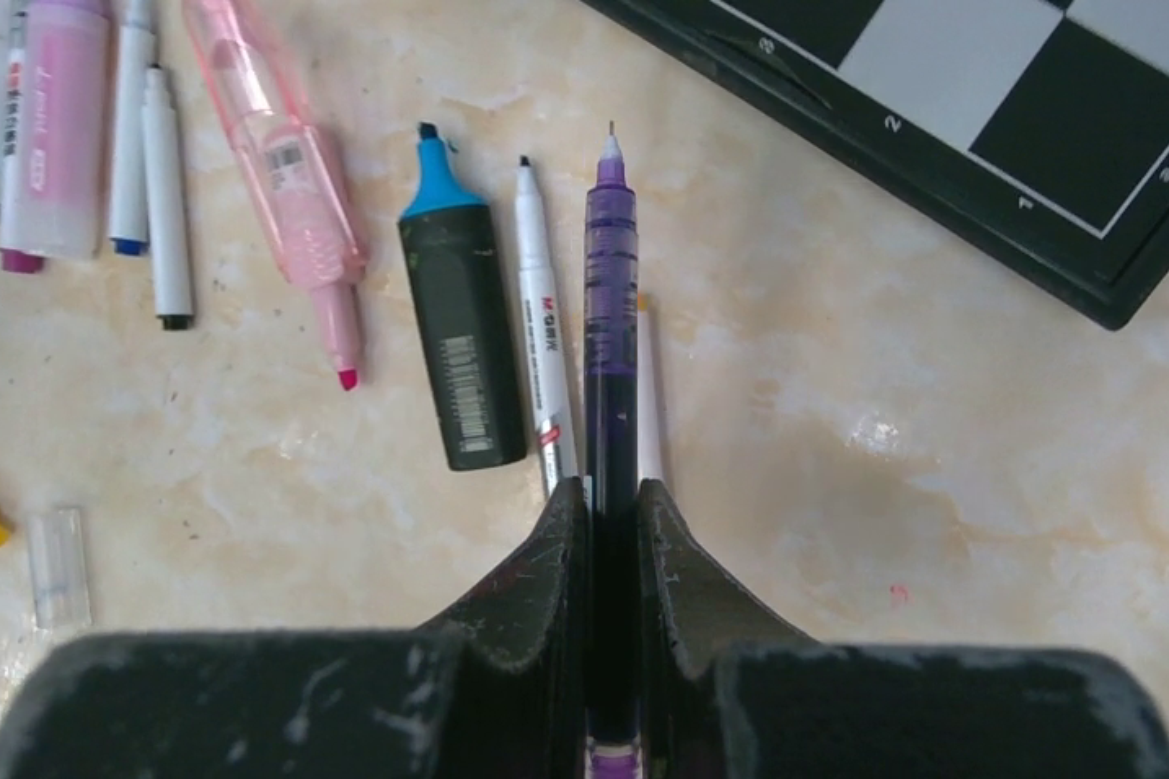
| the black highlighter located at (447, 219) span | 10.0 centimeters. |
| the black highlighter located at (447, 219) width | 2.6 centimeters. |
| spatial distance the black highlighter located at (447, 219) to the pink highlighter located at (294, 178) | 5.0 centimeters. |
